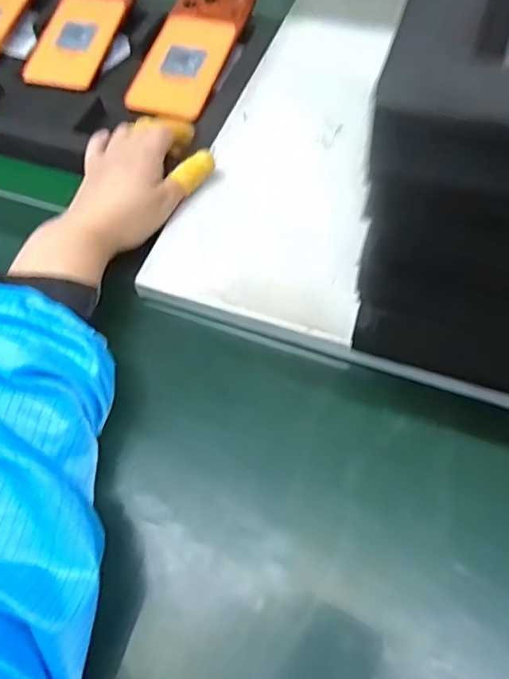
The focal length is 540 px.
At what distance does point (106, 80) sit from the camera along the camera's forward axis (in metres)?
0.49

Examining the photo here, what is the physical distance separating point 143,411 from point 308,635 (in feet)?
0.50

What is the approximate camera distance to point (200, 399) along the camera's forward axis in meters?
0.35

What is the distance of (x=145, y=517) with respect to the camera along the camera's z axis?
0.31 m

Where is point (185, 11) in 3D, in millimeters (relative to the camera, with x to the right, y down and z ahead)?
(-67, -317, 489)

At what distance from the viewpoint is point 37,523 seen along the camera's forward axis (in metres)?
0.26

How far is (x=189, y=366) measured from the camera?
35.8 cm

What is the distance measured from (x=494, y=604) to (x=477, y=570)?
1.6cm

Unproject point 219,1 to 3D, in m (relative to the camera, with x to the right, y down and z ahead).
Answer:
(-0.035, -0.328, 0.491)

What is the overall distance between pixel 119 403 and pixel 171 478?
5.7 cm

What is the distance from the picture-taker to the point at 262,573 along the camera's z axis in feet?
0.99

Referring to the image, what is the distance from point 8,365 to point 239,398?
0.14m

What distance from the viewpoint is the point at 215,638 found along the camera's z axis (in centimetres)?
28.9

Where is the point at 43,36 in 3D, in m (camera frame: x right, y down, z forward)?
(-0.215, -0.308, 0.513)

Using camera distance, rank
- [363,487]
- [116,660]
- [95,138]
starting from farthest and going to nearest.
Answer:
[95,138] > [363,487] > [116,660]

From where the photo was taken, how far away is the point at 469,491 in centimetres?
30.7

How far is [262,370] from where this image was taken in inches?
14.15

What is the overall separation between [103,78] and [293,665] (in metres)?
0.48

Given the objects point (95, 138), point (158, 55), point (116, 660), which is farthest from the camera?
point (158, 55)

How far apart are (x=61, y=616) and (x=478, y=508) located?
215mm

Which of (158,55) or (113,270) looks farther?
(158,55)

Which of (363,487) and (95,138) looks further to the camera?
(95,138)
